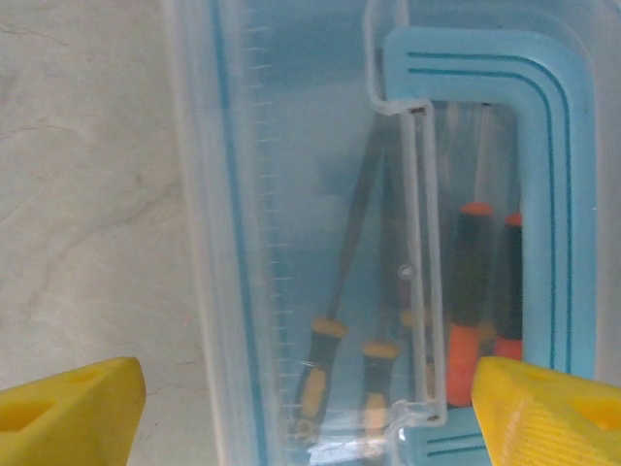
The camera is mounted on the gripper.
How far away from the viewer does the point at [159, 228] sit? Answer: Roughly 9.9 inches.
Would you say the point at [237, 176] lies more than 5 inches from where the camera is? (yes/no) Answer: Yes.
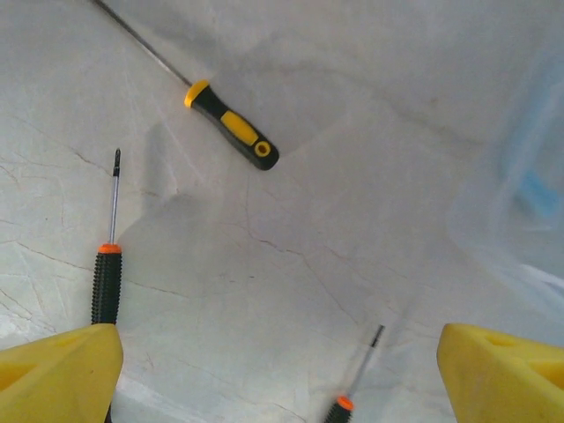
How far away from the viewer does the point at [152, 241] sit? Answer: Roughly 7.4 inches.
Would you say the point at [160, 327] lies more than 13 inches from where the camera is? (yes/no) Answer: No.
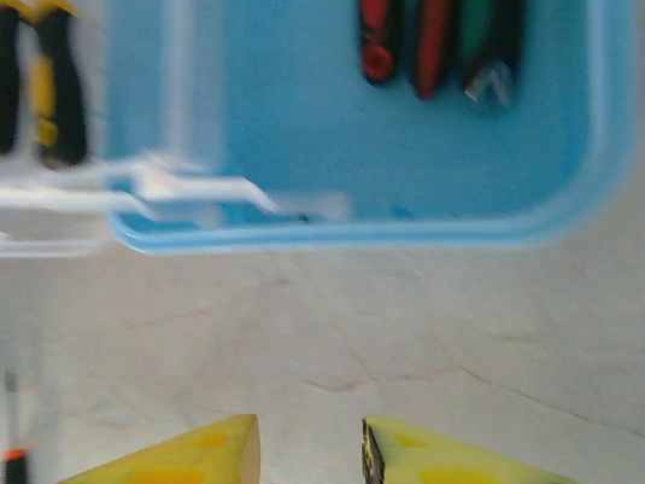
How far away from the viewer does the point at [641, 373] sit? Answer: Roughly 6.1 inches.
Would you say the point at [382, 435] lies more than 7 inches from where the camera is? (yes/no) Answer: No.
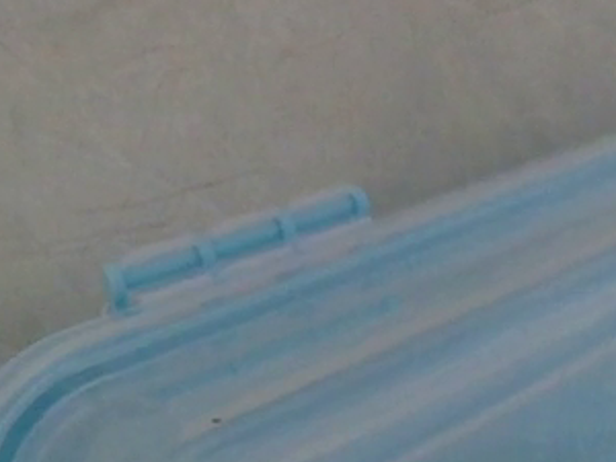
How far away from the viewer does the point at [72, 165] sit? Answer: Roughly 7.5 inches.
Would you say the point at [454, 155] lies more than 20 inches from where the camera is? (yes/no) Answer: No.
